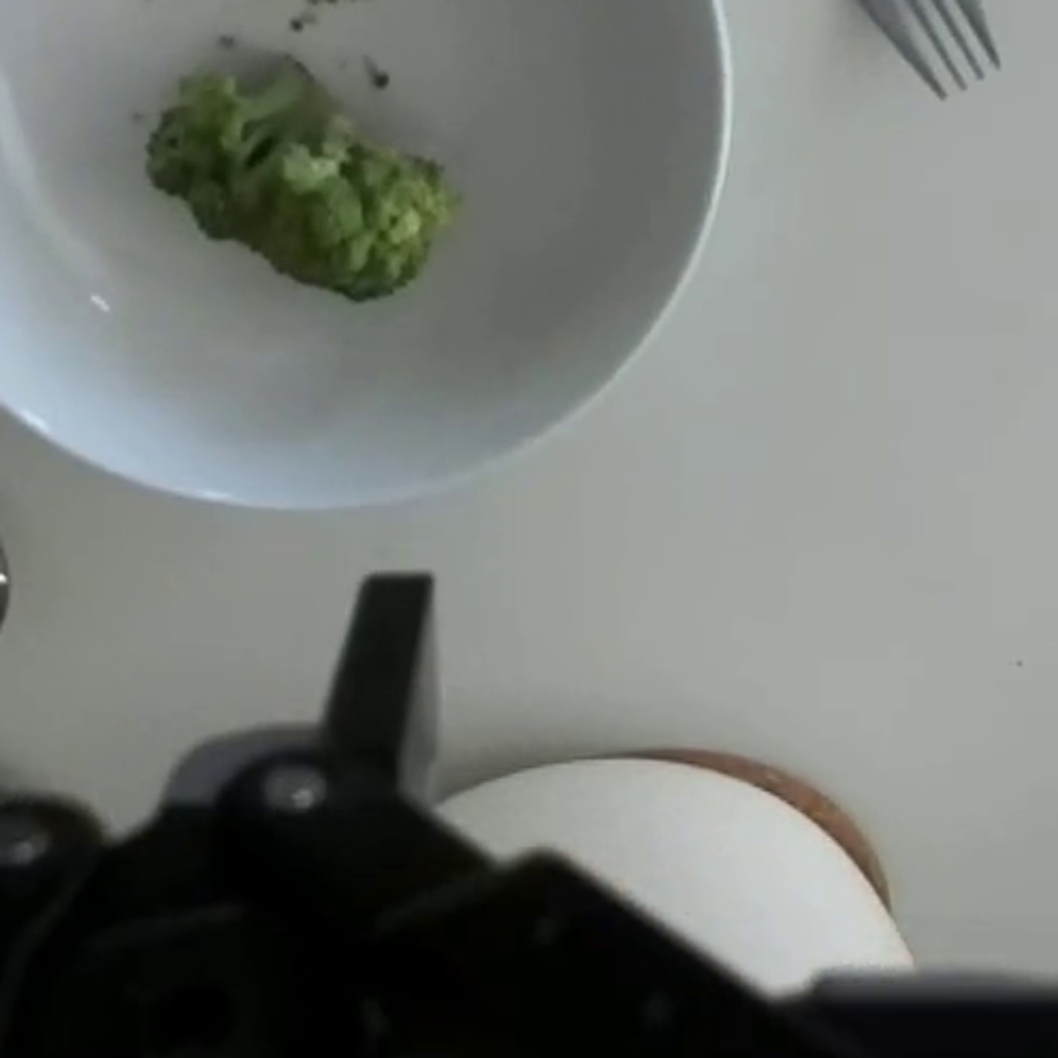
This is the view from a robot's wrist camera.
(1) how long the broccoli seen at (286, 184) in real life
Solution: 6.4 cm.
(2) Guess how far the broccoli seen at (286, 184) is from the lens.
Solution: 33.7 cm.
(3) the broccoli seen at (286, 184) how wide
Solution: 3.6 cm.
